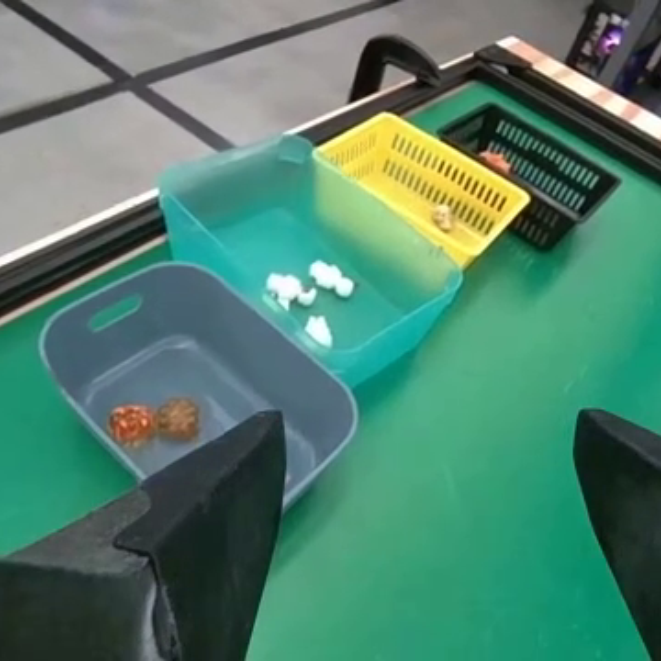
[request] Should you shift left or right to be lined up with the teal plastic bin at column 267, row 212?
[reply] Left.
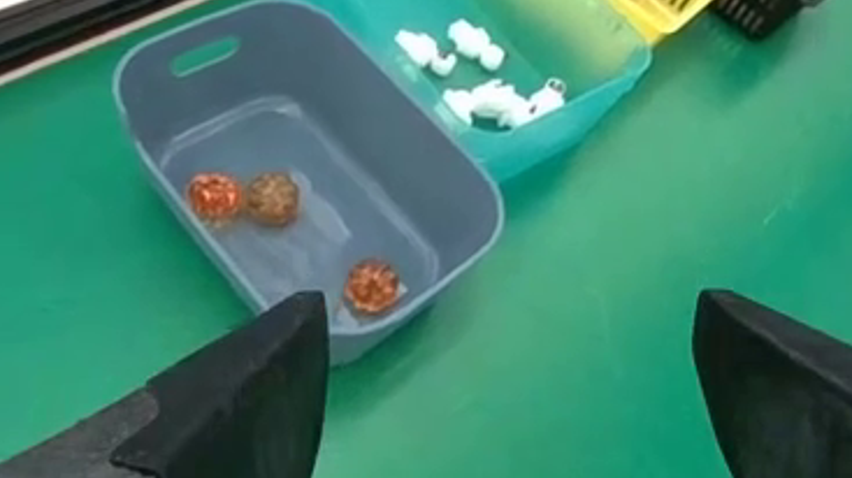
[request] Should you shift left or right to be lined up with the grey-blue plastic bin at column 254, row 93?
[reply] Left.
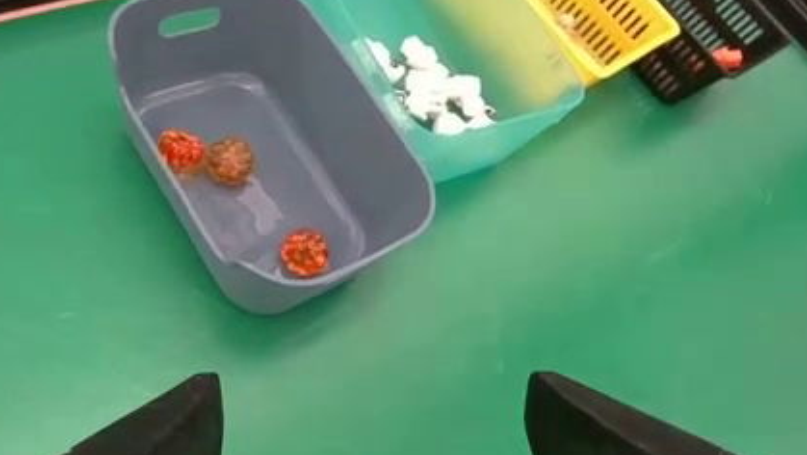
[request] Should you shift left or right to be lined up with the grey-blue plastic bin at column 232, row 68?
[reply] Left.
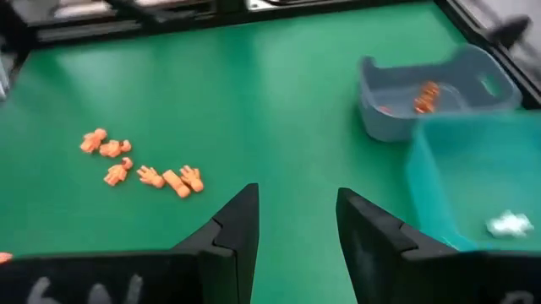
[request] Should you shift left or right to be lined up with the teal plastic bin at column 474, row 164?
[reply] Right.
